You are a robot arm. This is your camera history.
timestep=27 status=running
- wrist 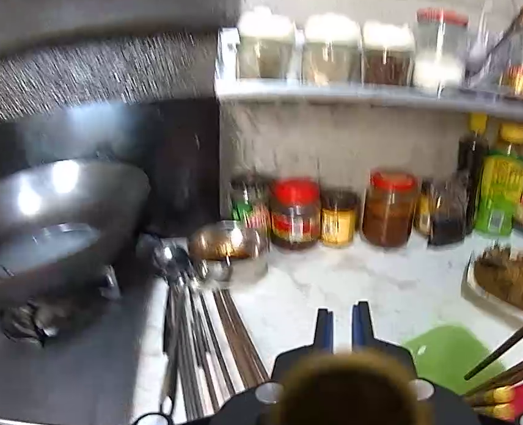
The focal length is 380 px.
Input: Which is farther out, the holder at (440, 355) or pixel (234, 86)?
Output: pixel (234, 86)
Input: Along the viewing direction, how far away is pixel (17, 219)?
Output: 21.2 inches
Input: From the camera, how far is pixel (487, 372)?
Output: 9.2 inches
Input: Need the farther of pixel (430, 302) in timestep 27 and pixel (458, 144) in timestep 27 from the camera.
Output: pixel (458, 144) in timestep 27
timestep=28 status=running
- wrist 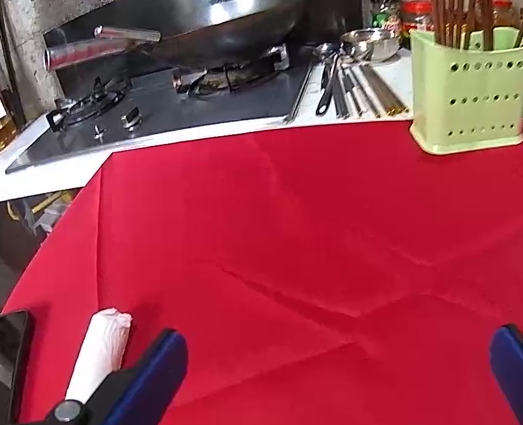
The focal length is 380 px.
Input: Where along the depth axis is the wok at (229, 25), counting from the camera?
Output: 22.0 inches
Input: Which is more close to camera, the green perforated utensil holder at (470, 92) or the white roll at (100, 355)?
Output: the white roll
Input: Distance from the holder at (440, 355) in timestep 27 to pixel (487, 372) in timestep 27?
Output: 1.7 inches
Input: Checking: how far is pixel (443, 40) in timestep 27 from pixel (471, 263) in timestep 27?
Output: 14.6 inches
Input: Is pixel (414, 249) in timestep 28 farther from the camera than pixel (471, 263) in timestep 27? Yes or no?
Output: no
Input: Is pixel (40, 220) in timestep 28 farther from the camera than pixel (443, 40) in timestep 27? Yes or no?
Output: yes
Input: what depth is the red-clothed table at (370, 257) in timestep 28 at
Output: 13.0 inches
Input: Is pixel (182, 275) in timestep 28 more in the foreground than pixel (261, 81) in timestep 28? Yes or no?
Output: yes
